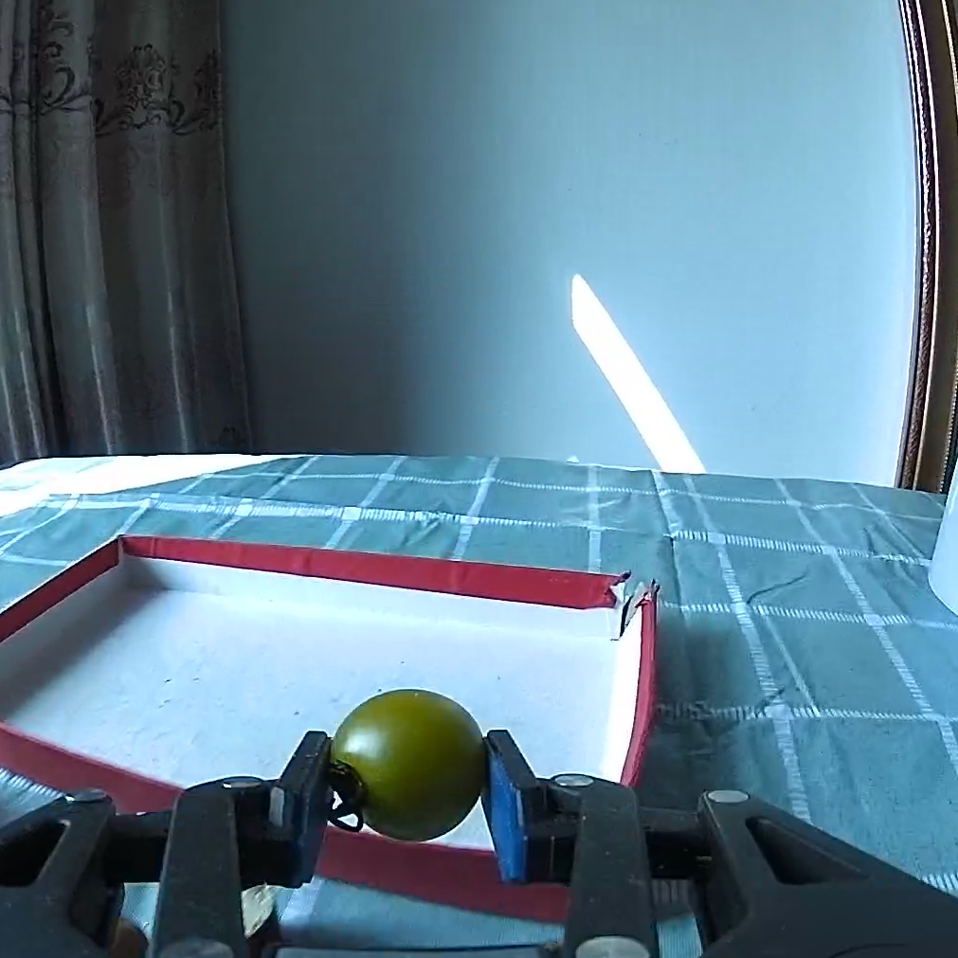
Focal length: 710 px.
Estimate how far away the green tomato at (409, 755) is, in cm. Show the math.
Actual size ≈ 3.0 cm
Edge pixels: (393, 840), (422, 689)
Apparent size = √((422 − 393)² + (840 − 689)²) = 154 px
Depth = focal length × actual size ÷ apparent size = 710 × 3.0 ÷ 154 = 13.8 cm
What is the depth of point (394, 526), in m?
0.519
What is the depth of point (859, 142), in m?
0.713
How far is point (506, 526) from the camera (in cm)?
50.9
